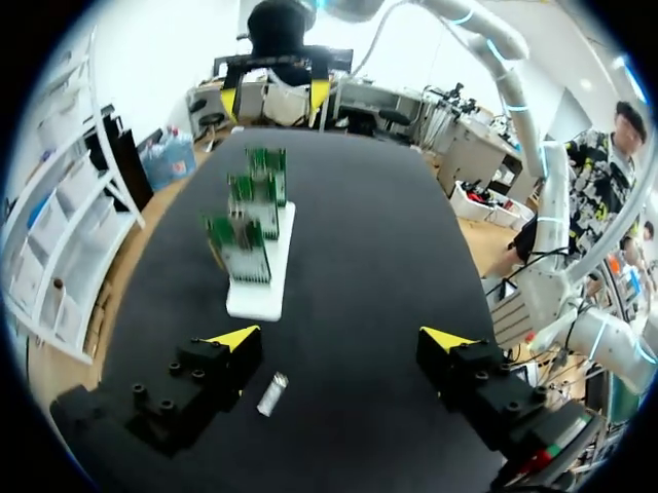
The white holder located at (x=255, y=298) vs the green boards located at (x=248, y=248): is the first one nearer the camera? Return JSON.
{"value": false}

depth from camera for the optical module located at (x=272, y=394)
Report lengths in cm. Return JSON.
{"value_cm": 21.0}

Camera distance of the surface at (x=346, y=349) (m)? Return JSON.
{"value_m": 0.268}

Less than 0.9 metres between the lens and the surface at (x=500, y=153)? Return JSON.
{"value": false}

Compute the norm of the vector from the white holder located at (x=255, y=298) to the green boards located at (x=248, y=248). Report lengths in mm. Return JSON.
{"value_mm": 110}

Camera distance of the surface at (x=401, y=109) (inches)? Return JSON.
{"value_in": 86.8}

